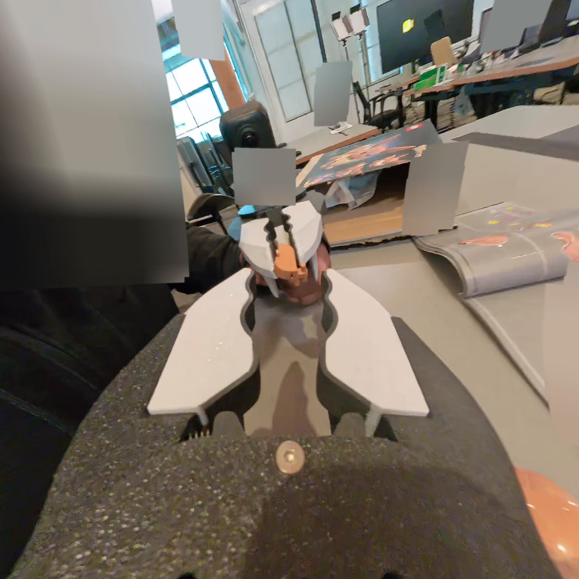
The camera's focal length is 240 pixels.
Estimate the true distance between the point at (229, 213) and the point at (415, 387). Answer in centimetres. 389.6 centimetres.
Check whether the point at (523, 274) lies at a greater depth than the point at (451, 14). No.
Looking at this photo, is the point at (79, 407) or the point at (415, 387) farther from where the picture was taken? The point at (79, 407).
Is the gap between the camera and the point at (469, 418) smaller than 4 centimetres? No.
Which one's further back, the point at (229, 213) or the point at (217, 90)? The point at (217, 90).
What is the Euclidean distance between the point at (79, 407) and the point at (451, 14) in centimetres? 704.3 centimetres.
